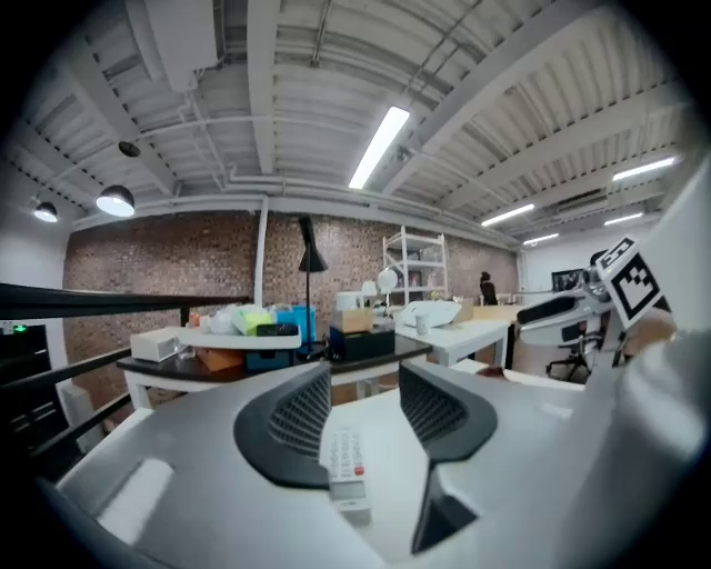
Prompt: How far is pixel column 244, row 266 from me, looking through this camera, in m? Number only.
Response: 2.30

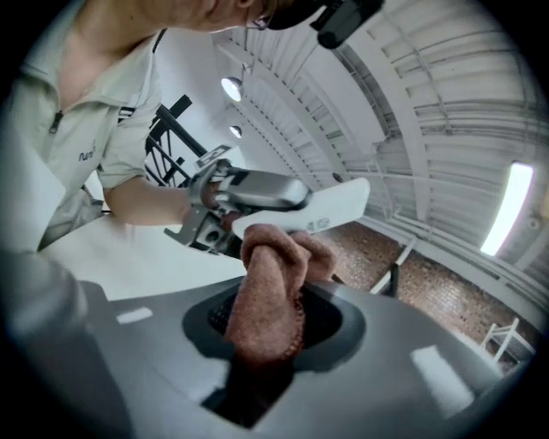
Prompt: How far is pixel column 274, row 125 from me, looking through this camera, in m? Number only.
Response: 3.90

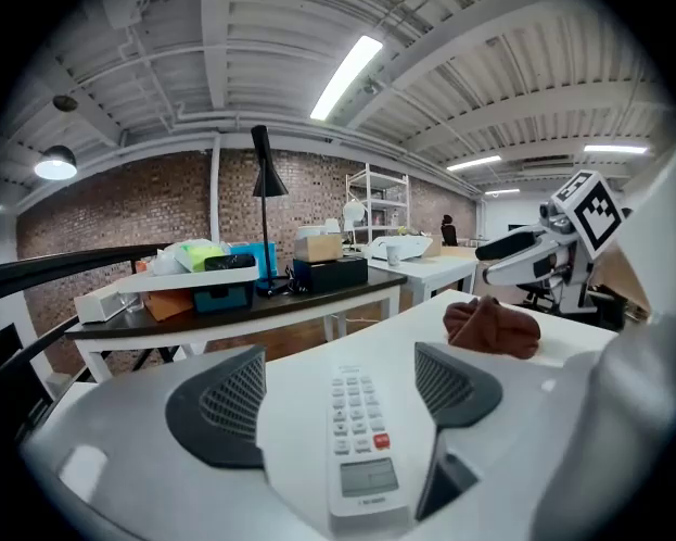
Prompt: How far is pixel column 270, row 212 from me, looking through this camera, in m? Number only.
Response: 2.29

